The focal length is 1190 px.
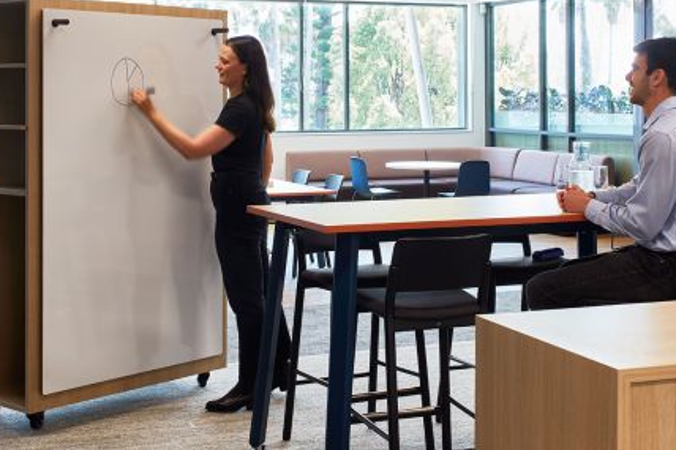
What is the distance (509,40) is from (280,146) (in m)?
3.26

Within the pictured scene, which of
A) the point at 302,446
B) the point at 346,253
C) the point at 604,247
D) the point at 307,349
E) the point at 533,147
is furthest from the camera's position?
the point at 533,147

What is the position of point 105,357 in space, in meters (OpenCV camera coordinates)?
(-1.05, 0.60, 5.37)

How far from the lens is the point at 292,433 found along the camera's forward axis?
16.8 feet

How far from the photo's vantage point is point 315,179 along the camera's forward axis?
14.4 meters

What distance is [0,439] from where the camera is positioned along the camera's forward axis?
510 cm

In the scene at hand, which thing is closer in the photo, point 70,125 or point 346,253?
point 346,253

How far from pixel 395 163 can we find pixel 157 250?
7.95m

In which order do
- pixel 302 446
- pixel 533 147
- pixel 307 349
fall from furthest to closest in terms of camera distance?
pixel 533 147 → pixel 307 349 → pixel 302 446

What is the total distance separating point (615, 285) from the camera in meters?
4.25

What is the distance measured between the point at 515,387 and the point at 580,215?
208cm

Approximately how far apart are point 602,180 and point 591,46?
719cm

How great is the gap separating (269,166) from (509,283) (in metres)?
1.45

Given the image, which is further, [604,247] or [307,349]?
[604,247]

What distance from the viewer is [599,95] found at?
44.0ft

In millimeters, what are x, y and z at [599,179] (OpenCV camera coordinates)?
(1345, -236, 6116)

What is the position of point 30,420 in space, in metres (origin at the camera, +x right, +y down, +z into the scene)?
(-1.34, 0.85, 5.21)

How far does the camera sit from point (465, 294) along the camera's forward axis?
4.29 meters

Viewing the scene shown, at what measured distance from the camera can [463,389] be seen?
5.96 m

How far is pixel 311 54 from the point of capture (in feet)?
49.6

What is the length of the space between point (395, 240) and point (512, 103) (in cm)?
1136

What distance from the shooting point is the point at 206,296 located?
18.8 feet

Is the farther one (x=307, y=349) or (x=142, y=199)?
(x=307, y=349)
